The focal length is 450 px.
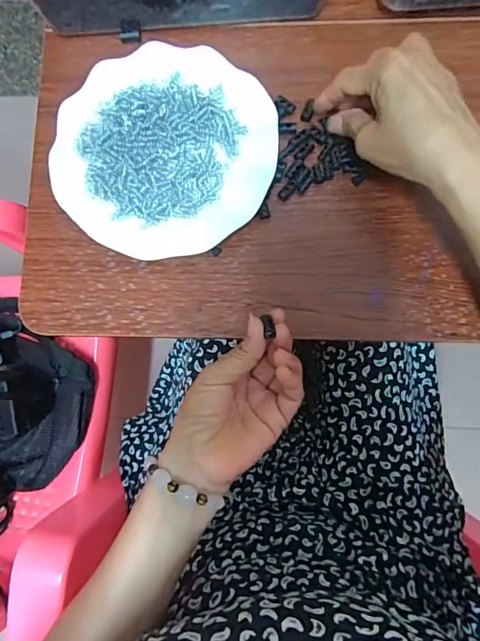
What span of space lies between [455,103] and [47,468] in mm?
568

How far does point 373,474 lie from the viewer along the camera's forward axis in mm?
442

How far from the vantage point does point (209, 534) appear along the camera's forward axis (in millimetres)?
423

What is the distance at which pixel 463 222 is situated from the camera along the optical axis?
0.995ft

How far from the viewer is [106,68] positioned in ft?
1.254

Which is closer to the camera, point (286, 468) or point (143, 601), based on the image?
point (143, 601)

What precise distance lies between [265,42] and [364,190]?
17.2 centimetres

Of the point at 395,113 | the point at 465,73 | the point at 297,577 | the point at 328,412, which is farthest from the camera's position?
the point at 328,412

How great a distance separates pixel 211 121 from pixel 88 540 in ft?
1.259

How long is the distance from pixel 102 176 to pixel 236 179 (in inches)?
4.47

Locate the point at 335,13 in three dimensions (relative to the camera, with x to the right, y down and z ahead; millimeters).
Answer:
(88, -282, 411)

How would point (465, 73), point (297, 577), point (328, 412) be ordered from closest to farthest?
point (297, 577) < point (465, 73) < point (328, 412)

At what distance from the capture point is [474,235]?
303 mm

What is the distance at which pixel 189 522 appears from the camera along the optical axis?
1.032 feet

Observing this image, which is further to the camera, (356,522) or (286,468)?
(286,468)

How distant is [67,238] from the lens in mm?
389

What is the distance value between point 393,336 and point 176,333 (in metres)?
0.178

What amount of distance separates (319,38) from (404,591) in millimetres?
476

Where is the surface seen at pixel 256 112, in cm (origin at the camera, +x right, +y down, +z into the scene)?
(1.4, -17.5, 37.6)

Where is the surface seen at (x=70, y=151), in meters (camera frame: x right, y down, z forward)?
(-0.144, -0.143, 0.375)

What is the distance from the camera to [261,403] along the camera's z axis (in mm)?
351

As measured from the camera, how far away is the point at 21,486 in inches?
22.21
